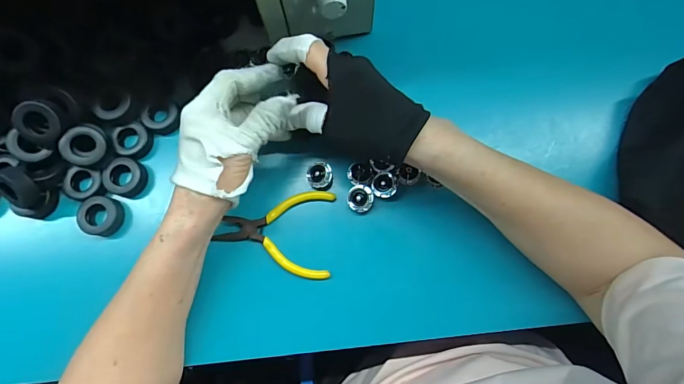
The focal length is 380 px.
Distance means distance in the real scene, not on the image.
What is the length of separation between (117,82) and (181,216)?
175 mm

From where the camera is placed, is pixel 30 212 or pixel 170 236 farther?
pixel 30 212

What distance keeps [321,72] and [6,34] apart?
280 mm

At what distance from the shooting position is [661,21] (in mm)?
378

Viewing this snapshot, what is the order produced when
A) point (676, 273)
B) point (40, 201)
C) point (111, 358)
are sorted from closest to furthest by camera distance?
point (676, 273) → point (111, 358) → point (40, 201)

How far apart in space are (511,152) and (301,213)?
0.223 metres

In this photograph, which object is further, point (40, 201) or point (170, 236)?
point (40, 201)

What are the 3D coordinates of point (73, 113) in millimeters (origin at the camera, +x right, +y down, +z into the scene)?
(-246, -73, 358)

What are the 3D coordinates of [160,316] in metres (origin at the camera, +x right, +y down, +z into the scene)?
(-0.143, 0.098, 0.304)

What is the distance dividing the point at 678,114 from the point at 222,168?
1.378 ft

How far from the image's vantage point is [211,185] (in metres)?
0.286

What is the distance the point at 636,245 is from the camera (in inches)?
10.75

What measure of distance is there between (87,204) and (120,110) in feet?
0.307

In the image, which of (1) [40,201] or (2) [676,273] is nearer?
(2) [676,273]

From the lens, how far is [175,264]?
0.298 m

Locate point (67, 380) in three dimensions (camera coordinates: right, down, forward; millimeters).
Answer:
(-210, 144, 296)

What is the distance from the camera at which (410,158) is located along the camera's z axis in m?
0.290

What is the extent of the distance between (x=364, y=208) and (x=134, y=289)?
19.9cm

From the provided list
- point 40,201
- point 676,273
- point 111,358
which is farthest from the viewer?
point 40,201

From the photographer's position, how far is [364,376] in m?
0.456

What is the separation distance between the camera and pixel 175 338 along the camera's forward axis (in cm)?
32.2

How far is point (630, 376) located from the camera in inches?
9.57

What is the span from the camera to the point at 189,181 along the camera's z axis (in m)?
0.290
